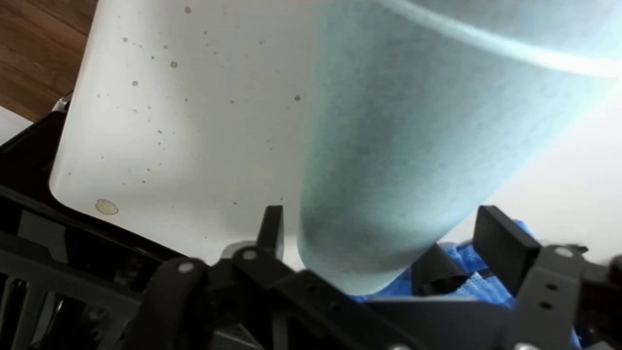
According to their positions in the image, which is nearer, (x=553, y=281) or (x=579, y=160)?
(x=553, y=281)

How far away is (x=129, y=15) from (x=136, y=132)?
5.9 cm

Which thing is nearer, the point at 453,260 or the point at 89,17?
the point at 453,260

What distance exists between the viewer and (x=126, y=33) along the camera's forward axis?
15.7 centimetres

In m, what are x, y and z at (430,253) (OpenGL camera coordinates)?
(0.071, -0.046, -0.216)

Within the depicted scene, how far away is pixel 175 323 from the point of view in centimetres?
8.5

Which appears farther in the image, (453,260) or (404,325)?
(453,260)

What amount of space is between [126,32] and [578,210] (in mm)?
252

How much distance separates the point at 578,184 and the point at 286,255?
174 millimetres

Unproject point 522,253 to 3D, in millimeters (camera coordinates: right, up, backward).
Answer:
(73, -26, -125)

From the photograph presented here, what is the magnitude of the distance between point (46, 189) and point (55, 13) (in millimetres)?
1140

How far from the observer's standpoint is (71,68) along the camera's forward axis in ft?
3.85

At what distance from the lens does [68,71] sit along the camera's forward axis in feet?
3.86

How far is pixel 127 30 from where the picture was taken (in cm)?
15.6

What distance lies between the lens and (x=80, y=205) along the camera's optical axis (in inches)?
8.70

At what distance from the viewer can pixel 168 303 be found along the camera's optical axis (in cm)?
9.2

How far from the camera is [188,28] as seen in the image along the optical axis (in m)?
0.15

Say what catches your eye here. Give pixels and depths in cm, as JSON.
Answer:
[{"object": "white kitchen counter", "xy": [209, 122], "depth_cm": 18.1}]
